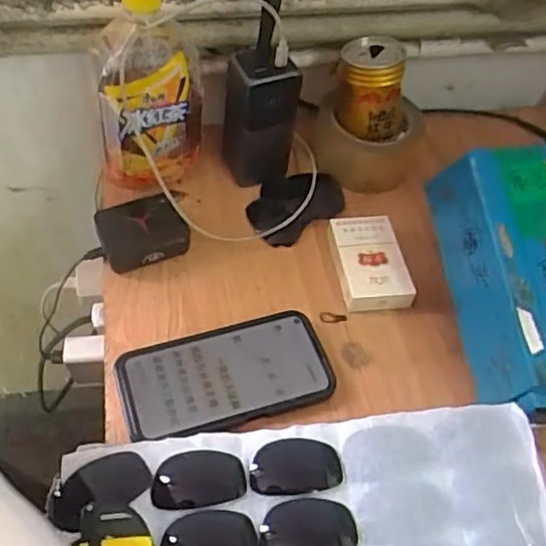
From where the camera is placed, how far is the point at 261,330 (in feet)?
1.778

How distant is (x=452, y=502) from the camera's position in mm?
400

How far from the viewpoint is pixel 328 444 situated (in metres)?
0.410

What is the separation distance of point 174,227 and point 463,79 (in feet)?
1.251

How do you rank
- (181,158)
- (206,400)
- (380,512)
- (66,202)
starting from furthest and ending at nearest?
(66,202)
(181,158)
(206,400)
(380,512)

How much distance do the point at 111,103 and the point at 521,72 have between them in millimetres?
473

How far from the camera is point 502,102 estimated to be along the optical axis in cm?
79.9

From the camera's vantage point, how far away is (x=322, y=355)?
538 millimetres

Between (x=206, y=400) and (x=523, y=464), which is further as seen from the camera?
(x=206, y=400)

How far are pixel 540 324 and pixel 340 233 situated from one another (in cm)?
19.5

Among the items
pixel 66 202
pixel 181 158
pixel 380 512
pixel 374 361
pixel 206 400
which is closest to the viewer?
pixel 380 512

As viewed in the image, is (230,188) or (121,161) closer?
(121,161)

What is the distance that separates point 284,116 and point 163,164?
4.79 inches

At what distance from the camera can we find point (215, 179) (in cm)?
64.9

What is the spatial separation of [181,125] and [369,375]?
0.273 m

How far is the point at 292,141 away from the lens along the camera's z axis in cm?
66.3

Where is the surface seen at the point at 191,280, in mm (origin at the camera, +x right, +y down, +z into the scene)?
(-74, 7, 578)

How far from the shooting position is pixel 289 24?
2.044ft

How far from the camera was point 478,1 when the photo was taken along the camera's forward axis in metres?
0.636

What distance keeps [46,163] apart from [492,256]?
499 mm

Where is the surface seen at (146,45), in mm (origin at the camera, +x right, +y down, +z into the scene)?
(-116, -208, 581)

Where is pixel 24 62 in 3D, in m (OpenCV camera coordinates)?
(-0.242, -0.205, 0.608)

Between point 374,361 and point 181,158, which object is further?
point 181,158
